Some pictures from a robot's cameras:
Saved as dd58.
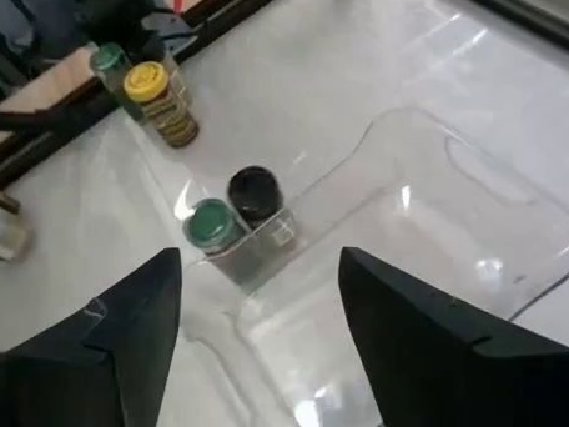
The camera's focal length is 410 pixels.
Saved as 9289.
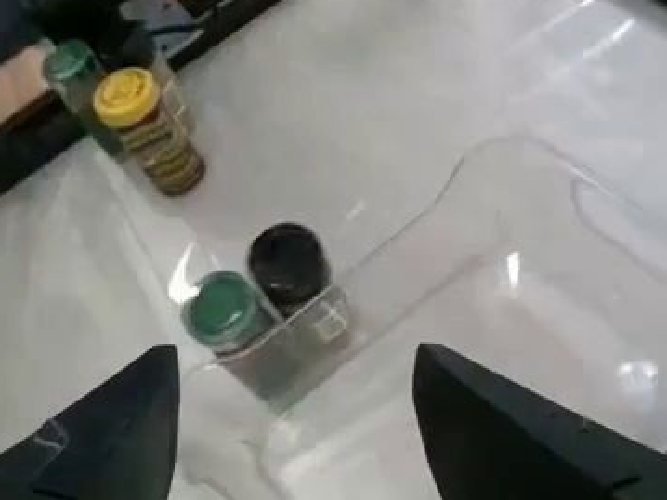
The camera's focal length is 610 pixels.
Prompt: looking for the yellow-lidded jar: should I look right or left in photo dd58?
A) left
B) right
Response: A)

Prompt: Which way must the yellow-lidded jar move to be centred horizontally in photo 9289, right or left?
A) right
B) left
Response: A)

